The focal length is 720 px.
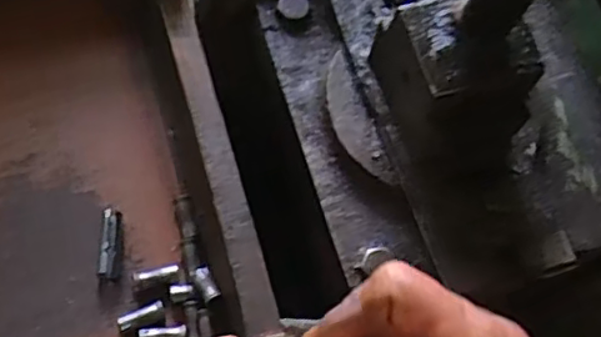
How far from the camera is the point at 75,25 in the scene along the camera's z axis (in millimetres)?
438

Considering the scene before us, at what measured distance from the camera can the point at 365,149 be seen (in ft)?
1.32

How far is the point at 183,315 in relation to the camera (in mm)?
384

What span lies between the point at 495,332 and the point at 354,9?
0.24 metres

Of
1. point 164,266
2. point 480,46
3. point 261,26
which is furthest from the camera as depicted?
point 261,26

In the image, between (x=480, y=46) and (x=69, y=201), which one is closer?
(x=480, y=46)

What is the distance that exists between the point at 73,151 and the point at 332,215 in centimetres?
15.7

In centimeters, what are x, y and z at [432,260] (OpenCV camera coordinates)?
(6.8, 4.8, 38.2)

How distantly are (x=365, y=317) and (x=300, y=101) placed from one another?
0.632 ft

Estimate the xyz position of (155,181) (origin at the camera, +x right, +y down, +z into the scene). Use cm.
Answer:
(-8.6, 0.8, 42.0)

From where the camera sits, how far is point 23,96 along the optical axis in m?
0.42

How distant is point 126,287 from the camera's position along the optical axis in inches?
15.31

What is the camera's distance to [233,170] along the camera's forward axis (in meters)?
0.37

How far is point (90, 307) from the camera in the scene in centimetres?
38.3

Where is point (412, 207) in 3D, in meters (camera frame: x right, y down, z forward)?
(0.059, 0.021, 0.387)

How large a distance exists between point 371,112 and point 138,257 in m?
0.15

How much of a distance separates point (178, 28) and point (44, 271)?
6.09 inches

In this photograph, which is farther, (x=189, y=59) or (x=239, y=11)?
(x=239, y=11)

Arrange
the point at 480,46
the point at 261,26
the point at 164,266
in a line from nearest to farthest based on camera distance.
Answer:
1. the point at 480,46
2. the point at 164,266
3. the point at 261,26

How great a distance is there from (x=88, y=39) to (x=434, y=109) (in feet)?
0.71

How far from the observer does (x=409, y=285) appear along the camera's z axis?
248 mm

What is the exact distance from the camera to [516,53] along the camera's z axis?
36.2 cm

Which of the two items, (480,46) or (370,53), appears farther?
(370,53)
